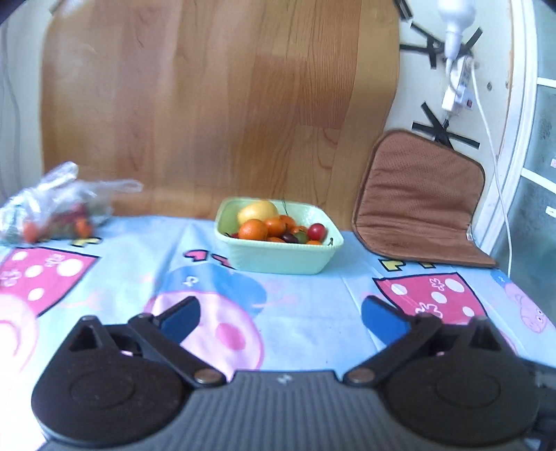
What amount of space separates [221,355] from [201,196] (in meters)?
0.360

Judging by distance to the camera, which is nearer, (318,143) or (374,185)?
(318,143)

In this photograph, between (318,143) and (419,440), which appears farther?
(318,143)

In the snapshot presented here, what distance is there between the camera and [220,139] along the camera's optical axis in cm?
44.4

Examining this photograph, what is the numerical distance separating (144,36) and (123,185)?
29.5 centimetres

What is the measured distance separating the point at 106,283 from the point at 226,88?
36.6 centimetres

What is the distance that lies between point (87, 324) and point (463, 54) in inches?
26.83

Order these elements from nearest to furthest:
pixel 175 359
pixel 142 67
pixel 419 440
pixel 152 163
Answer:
pixel 419 440 < pixel 175 359 < pixel 142 67 < pixel 152 163

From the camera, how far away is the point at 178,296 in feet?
0.903

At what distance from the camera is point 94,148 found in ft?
1.357

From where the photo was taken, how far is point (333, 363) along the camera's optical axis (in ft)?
0.743

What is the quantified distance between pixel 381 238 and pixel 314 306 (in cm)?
26.6

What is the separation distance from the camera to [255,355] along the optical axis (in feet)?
0.738

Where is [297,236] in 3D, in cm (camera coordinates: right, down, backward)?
(2.1, -0.4, -40.4)

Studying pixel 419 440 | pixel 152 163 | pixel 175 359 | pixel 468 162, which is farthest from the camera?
pixel 468 162

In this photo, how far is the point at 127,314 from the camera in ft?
0.765

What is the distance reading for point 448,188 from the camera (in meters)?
0.532

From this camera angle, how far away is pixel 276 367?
8.52 inches

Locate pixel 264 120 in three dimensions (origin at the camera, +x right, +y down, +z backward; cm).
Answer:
(-3.6, -21.4, -43.2)

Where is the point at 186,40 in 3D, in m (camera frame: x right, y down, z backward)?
(-0.175, -0.354, -0.337)

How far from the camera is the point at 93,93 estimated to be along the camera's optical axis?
0.352 meters

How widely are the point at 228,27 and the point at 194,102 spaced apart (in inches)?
6.14

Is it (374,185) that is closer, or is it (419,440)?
(419,440)
